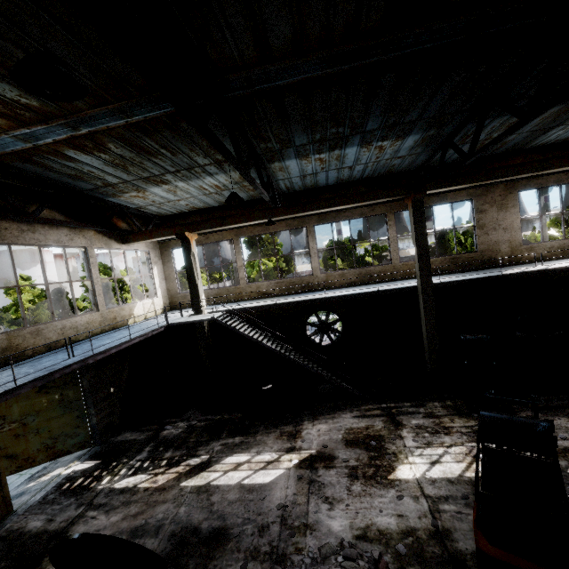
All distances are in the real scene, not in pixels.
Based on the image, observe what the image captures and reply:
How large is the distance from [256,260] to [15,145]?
81.2ft

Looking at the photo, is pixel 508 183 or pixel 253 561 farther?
pixel 508 183

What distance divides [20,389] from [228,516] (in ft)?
18.1

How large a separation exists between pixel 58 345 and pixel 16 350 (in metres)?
1.30

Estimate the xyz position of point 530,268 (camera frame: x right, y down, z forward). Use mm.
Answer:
(10666, -714, 12344)

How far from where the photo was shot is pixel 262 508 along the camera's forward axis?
6.91 m

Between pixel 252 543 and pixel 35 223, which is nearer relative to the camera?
pixel 252 543

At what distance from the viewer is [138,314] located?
45.3 ft

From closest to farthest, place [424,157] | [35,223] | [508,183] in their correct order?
[35,223] < [424,157] < [508,183]

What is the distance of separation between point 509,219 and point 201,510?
17.0m

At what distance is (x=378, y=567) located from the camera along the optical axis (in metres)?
5.23

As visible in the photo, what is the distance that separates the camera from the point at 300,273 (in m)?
36.9

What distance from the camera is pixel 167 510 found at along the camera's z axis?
7.26 m

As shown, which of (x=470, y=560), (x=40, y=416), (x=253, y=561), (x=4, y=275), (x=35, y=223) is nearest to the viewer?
(x=470, y=560)

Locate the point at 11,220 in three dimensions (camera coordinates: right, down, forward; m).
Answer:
(-8.36, -1.97, 8.70)

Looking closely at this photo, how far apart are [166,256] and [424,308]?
44.7 ft

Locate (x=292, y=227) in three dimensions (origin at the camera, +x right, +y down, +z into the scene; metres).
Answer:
(0.40, -3.07, 15.22)

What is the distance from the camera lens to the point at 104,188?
10891 mm

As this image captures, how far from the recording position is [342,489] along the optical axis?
711 centimetres

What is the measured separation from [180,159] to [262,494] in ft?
33.2

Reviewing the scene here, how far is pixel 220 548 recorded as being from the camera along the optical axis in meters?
6.04

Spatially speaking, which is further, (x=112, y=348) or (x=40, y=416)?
(x=40, y=416)

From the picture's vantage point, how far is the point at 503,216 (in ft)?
45.2
